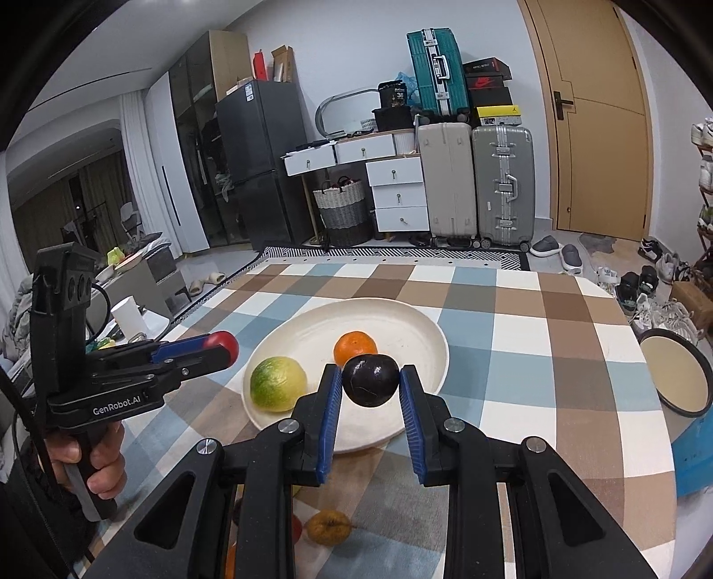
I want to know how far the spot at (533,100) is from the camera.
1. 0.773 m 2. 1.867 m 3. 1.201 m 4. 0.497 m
3
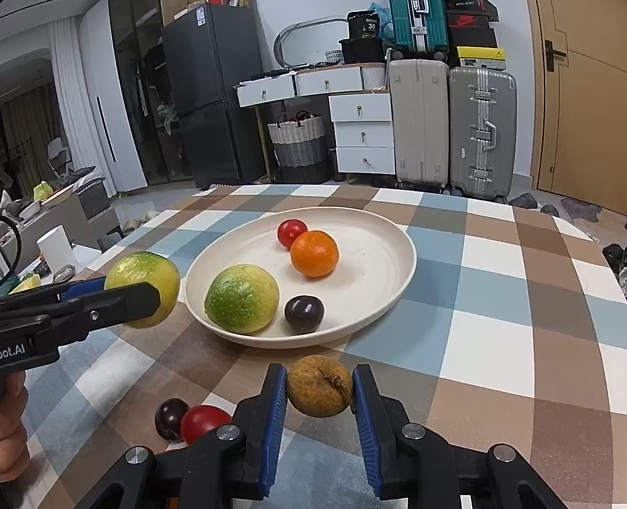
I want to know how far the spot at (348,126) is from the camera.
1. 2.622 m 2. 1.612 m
2
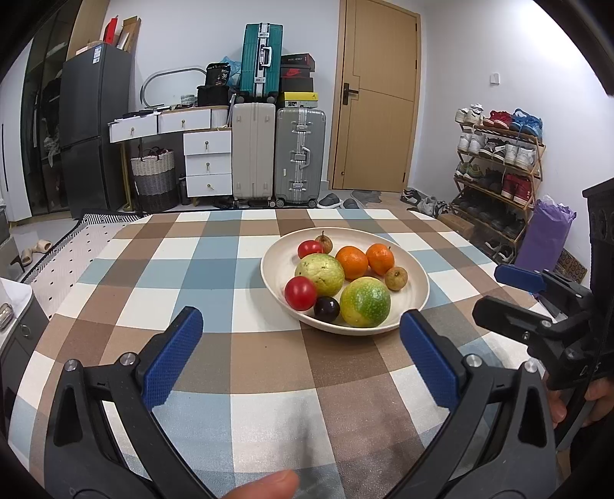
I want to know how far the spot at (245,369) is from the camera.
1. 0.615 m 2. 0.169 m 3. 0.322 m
2
